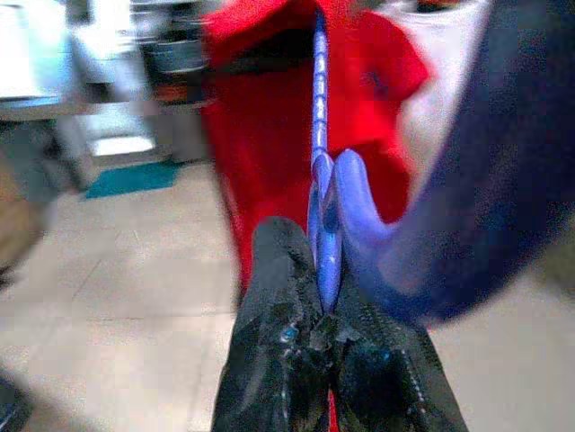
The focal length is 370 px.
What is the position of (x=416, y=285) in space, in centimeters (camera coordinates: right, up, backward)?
(2.4, -1.3, -6.7)

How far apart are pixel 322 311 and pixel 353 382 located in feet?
0.043

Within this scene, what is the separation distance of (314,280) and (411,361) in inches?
0.90

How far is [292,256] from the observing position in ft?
0.247

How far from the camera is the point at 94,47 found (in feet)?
0.607

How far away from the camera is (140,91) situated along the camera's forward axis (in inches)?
7.66

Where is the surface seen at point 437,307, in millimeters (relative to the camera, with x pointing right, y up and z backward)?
(27, -17, -66)

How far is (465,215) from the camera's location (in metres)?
0.059

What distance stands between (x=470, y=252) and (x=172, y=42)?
18.4cm

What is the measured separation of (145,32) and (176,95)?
0.112 ft

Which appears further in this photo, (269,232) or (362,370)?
(269,232)

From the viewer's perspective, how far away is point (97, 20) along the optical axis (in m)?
0.182

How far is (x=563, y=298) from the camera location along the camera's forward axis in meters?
1.014

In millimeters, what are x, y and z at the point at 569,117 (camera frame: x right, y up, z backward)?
(42, 15, -53)

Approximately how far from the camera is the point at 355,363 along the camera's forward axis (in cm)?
6.2

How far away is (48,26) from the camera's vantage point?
0.606 ft

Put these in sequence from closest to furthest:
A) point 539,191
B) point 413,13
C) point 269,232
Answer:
point 539,191 → point 269,232 → point 413,13

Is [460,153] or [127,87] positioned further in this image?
[127,87]

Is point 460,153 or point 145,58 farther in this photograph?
point 145,58

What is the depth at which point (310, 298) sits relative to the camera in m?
0.068

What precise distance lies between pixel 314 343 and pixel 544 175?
0.045m

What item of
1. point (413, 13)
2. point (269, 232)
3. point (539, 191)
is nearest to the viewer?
point (539, 191)

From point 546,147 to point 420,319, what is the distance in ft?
0.119
